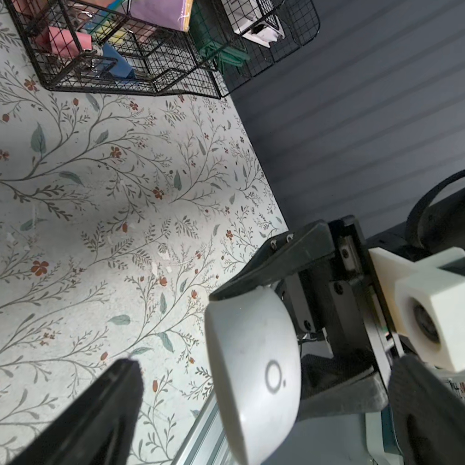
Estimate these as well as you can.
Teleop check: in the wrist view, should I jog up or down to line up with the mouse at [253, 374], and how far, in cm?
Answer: 2.0 cm down
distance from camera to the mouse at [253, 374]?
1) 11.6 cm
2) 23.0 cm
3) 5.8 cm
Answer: 1)
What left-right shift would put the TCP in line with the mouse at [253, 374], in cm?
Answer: 0.3 cm left
